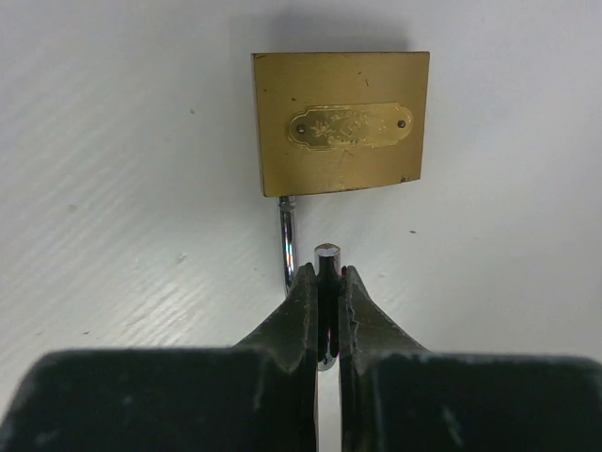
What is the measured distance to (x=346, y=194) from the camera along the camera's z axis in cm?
17.6

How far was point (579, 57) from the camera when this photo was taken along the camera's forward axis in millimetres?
175

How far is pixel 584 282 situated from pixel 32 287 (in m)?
0.265

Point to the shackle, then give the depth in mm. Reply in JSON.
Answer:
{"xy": [289, 236], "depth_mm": 176}

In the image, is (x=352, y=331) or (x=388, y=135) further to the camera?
(x=388, y=135)

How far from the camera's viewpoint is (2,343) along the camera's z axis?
0.565ft

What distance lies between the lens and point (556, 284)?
207 millimetres

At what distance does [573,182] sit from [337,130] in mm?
134

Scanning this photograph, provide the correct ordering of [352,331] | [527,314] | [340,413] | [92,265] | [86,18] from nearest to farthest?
[340,413]
[352,331]
[86,18]
[92,265]
[527,314]

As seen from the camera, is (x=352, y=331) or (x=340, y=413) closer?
(x=340, y=413)

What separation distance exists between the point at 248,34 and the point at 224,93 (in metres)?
0.024

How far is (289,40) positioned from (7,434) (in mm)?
152

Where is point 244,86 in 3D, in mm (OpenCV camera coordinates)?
(-21, -54, 158)

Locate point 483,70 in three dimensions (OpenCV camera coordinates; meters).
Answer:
(0.079, -0.068, 0.170)

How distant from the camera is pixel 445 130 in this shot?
175 mm

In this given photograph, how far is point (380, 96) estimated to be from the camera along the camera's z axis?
0.464 ft

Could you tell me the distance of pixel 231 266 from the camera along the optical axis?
0.582 ft

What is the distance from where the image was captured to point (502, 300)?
0.672ft
